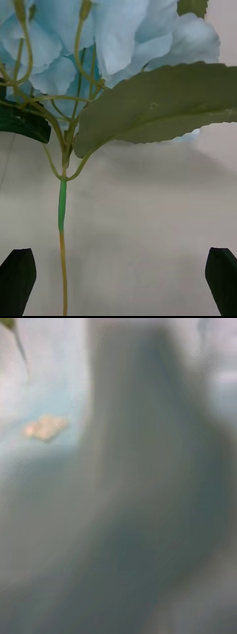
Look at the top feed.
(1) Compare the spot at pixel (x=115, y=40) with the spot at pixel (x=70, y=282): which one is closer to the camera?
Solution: the spot at pixel (x=115, y=40)
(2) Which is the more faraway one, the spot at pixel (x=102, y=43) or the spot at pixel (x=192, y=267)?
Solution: the spot at pixel (x=192, y=267)
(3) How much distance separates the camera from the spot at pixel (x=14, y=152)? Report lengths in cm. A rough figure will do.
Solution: 15 cm
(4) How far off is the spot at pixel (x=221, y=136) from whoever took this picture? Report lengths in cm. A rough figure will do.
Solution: 16 cm
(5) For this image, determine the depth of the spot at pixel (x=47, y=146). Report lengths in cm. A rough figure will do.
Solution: 15 cm
